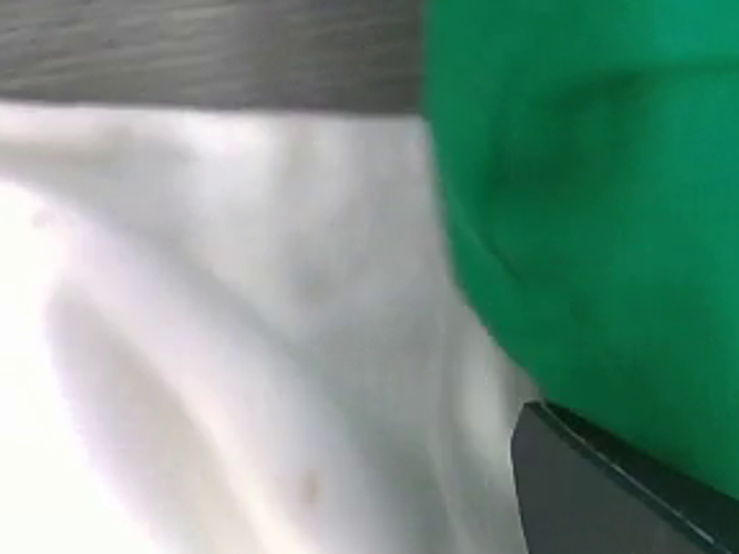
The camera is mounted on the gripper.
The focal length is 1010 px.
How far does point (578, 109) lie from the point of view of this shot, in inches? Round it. 5 in.
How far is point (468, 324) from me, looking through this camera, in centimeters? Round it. 19 cm.
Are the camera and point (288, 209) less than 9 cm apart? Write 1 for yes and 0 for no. 0
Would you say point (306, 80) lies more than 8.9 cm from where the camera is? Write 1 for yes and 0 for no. 1
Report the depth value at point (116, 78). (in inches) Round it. 7 in.
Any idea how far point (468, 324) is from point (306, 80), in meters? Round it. 0.05 m.
